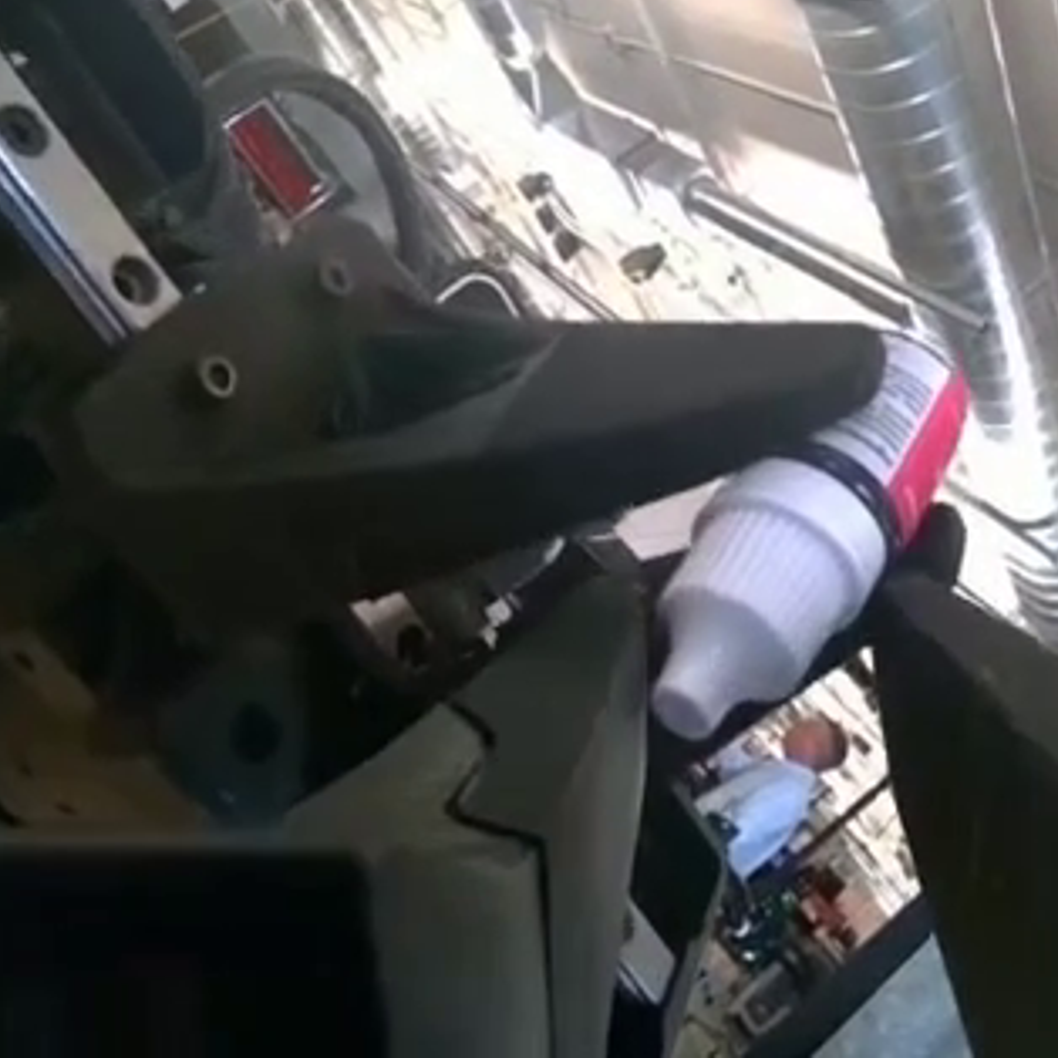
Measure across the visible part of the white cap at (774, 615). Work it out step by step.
True size ≈ 1.5 cm
Edges: (683, 570), (825, 640)
Size in pixels = √((825 − 683)² + (640 − 570)²) = 158 px
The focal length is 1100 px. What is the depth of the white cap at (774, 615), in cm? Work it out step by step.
Distance = focal length × true size ÷ size in pixels = 1100 × 1.5 ÷ 158 = 10.4 cm
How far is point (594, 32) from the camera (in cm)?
412.5
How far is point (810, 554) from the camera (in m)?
0.106
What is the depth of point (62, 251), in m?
0.131
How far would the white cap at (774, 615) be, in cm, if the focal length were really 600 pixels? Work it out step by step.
Distance = focal length × true size ÷ size in pixels = 600 × 1.5 ÷ 158 = 5.7 cm
